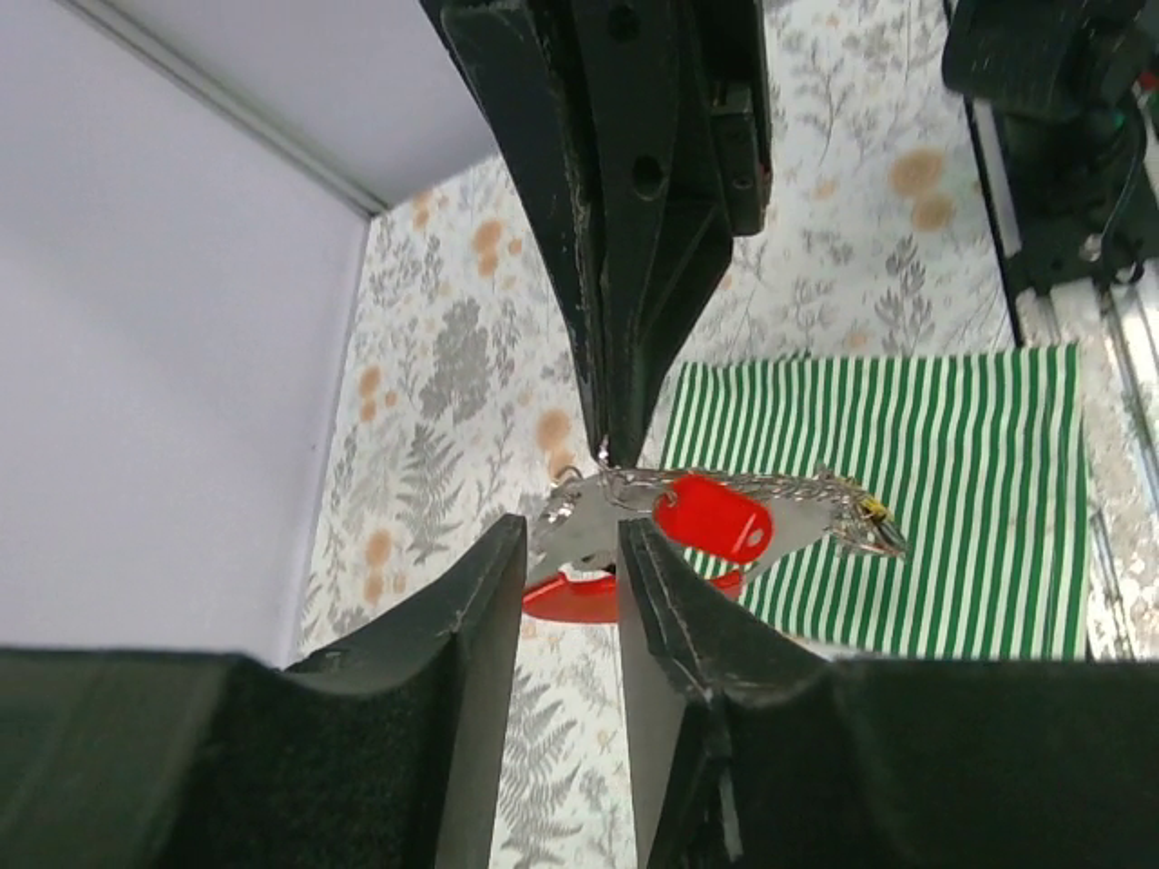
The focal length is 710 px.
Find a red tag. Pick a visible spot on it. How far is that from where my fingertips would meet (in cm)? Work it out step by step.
Where the fingertips would meet: pixel (565, 532), depth ≈ 14.9 cm
Red tag: pixel (710, 516), depth ≈ 21.8 cm
Ahead = object depth − fingertip depth = 21.8 − 14.9 = 6.9 cm
Right of the fingertips ≈ 4.3 cm
Down from the fingertips ≈ 0.4 cm
Distance = √(ahead² + right² + down²) = √(6.9² + 4.3² + 0.4²) = 8.1 cm
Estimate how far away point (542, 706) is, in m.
0.555
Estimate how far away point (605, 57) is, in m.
0.145
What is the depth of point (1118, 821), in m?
0.029
